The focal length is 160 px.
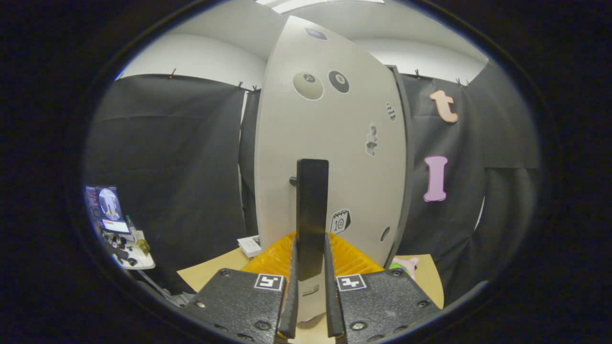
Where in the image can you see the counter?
[210, 272]

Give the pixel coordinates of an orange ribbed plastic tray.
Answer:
(272, 260)

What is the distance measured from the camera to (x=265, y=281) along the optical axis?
0.062 metres

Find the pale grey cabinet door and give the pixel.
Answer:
[330,143]
